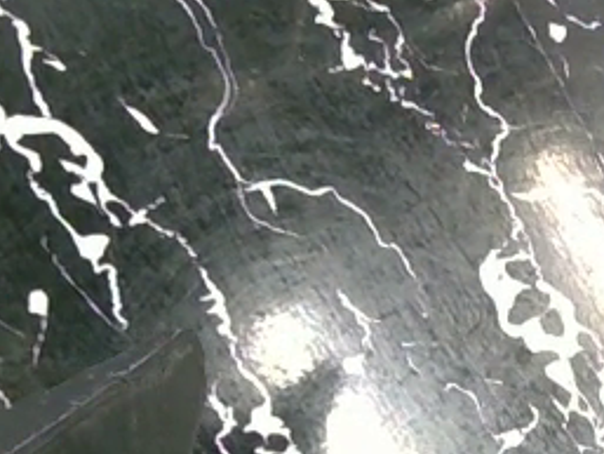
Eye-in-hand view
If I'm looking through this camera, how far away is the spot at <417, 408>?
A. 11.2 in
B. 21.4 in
A
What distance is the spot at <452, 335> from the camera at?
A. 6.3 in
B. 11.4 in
B
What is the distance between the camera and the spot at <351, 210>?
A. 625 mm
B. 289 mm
B
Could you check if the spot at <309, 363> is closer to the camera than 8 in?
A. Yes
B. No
B
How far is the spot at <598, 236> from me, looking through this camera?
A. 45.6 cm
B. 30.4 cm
B
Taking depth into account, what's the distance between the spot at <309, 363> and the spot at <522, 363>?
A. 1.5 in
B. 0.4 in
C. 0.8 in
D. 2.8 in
D
